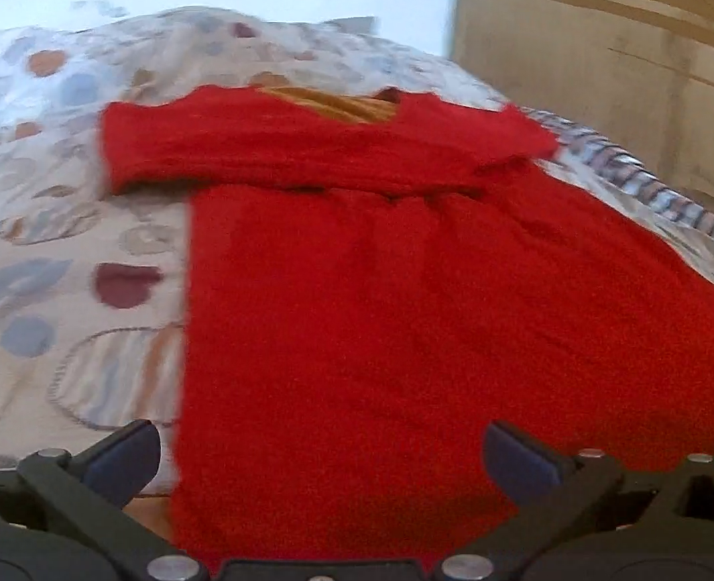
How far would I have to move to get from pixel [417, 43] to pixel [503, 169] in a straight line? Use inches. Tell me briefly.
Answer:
Close to 51.1 inches.
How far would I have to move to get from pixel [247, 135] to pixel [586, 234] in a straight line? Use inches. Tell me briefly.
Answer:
Close to 11.5 inches.
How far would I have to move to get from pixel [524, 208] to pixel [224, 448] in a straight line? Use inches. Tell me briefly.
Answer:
Close to 12.3 inches.
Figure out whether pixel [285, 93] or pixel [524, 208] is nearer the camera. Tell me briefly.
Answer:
Looks like pixel [524, 208].
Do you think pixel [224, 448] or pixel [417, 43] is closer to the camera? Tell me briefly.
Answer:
pixel [224, 448]
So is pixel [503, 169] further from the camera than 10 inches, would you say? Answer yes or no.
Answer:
Yes.
